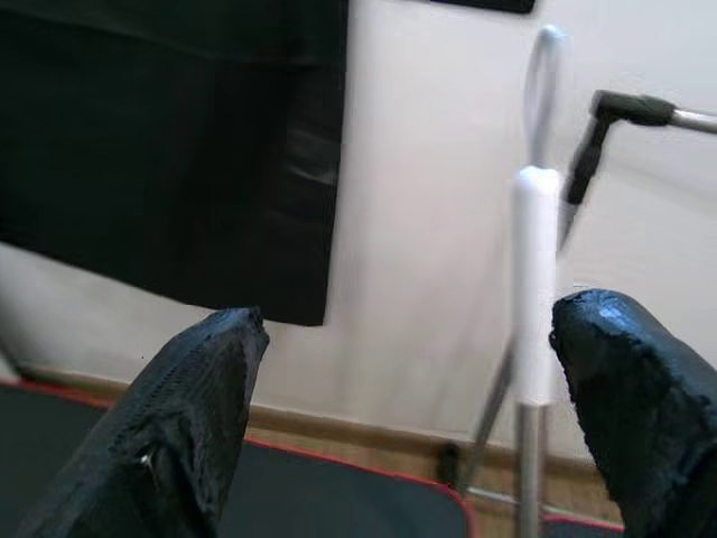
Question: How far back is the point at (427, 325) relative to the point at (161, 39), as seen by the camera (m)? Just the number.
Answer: 0.273

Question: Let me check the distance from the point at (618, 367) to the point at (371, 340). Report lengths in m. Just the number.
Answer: 0.721

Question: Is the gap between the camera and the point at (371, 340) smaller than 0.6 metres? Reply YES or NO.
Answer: NO

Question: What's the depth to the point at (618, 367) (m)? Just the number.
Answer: 0.077

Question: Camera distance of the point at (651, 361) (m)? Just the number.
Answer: 0.070

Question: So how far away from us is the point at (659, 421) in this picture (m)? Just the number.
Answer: 0.068

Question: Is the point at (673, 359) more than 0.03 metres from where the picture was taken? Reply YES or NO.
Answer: YES

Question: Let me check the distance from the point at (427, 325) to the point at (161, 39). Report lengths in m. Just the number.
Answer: 0.549

